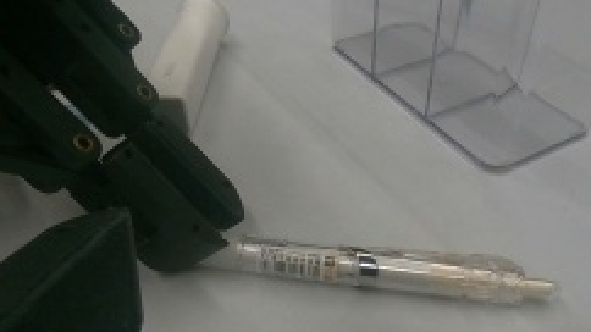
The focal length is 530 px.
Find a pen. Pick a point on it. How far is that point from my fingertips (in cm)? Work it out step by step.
Where the fingertips would meet: pixel (381, 221), depth: about 11.2 cm
Pen: pixel (396, 269), depth: about 16.2 cm
Forward = object depth - fingertip depth = 16.2 - 11.2 = 5.0 cm
Right of the fingertips: about 0.9 cm
Down from the fingertips: about 1.8 cm
Total distance = sqrt(forward^2 + right^2 + down^2) = sqrt(5.0^2 + 0.9^2 + 1.8^2) = 5.4 cm
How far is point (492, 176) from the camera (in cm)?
20.6
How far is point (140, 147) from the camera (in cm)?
16.0
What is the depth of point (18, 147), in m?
0.124
